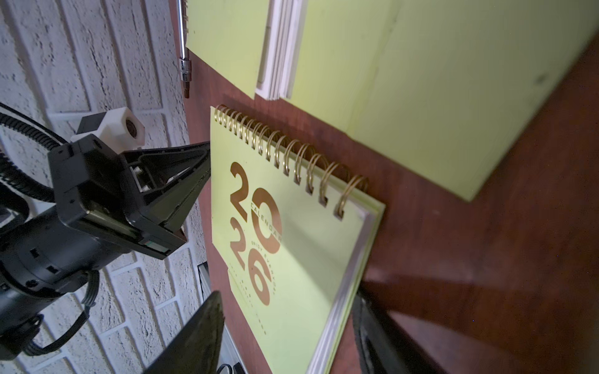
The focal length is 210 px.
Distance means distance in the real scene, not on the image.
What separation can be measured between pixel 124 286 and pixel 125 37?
417mm

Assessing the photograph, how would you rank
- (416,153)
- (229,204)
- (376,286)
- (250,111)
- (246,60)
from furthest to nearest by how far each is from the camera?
(229,204) > (250,111) > (246,60) > (376,286) > (416,153)

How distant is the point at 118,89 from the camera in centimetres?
31.8

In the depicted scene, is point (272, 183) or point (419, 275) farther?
point (272, 183)

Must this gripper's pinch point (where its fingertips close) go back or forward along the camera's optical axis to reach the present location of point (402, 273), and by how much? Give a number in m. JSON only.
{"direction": "back", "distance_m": 0.021}

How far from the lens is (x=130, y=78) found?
1.062ft

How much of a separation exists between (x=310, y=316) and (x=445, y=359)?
2.46 inches

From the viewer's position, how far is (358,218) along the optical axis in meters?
0.077

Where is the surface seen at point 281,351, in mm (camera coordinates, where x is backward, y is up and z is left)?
(-155, -115, 6)

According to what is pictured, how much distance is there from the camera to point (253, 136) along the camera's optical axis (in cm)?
12.7

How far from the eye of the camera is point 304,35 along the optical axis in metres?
0.081

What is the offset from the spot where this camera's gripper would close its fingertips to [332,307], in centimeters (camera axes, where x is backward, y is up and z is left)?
(-0.3, -0.3, -1.9)

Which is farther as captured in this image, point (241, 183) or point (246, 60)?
point (241, 183)

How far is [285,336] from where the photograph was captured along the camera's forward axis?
5.72 inches

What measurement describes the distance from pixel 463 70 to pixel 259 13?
8.6 centimetres

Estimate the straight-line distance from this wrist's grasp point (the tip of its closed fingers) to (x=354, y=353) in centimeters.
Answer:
4.4

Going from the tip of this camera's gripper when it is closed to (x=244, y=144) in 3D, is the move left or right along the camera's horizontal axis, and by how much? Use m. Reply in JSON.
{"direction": "left", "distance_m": 0.031}

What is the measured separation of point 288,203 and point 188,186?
0.375ft

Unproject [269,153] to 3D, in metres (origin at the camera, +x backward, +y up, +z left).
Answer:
(-0.117, 0.016, 0.011)

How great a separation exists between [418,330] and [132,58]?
43.8 centimetres

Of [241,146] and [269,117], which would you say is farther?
[241,146]

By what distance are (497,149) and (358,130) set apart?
0.116 feet

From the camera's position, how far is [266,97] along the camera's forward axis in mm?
103

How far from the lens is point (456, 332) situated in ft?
0.210

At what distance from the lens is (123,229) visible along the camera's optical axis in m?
0.160

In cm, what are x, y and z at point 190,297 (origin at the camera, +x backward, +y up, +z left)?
(-52.0, -26.2, 24.6)

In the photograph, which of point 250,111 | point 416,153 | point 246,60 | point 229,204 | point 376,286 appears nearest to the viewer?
point 416,153
